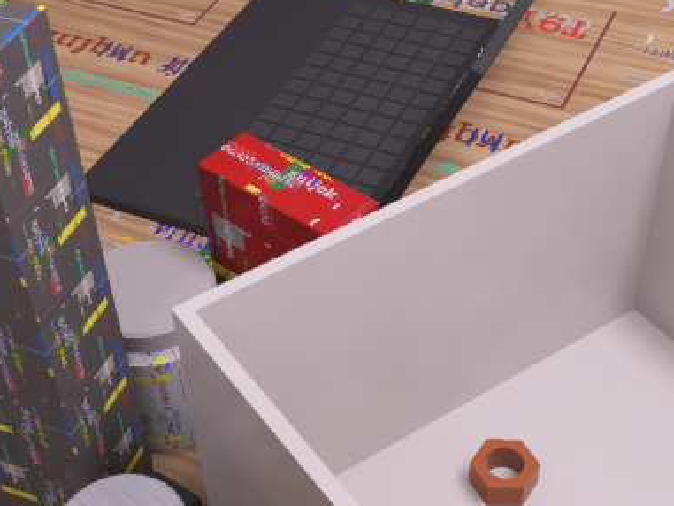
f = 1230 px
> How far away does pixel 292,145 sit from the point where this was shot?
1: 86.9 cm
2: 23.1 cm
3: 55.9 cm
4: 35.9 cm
1: 86.9 cm
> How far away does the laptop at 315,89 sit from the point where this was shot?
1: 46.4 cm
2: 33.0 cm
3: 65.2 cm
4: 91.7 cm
4: 91.7 cm
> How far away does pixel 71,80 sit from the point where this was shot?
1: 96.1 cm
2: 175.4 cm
1: 96.1 cm
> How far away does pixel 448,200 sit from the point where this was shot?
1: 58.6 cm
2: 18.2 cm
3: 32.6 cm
1: 58.6 cm
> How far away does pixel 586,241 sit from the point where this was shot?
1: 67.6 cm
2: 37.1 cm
1: 67.6 cm
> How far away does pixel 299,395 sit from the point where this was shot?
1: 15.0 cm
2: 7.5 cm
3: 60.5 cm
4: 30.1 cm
3: 60.5 cm
